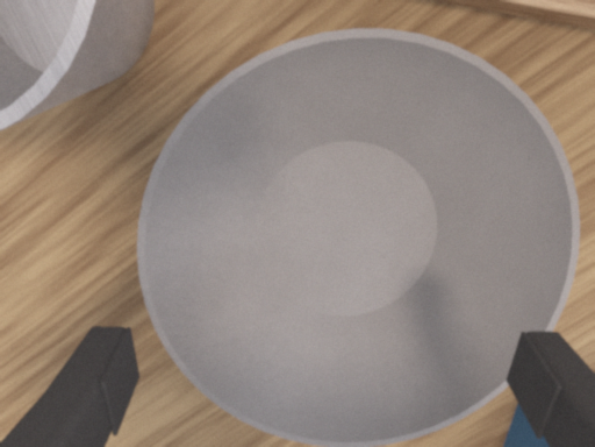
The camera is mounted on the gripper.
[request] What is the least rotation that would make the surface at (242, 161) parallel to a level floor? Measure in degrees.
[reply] around 44 degrees
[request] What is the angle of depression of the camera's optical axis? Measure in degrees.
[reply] around 74 degrees
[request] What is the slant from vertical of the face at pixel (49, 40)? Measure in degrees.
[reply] around 90 degrees
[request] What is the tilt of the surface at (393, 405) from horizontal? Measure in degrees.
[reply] around 52 degrees
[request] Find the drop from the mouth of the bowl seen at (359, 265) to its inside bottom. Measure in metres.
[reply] around 0.03 m
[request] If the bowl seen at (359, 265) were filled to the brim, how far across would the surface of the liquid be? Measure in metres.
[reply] around 0.14 m
